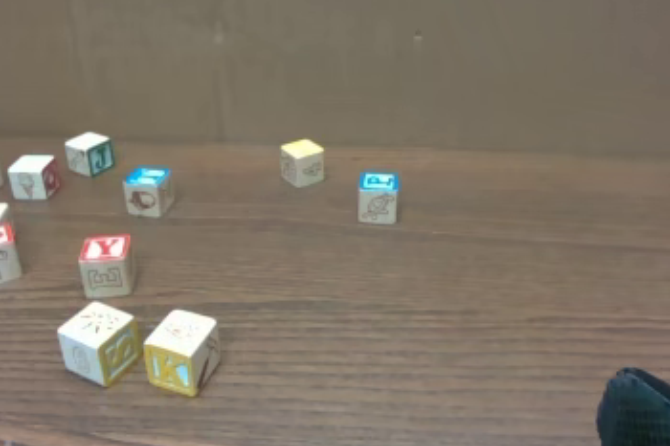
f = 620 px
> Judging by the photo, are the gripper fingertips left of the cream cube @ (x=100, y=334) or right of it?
right
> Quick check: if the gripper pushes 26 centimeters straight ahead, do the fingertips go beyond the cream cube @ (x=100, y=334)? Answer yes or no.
yes
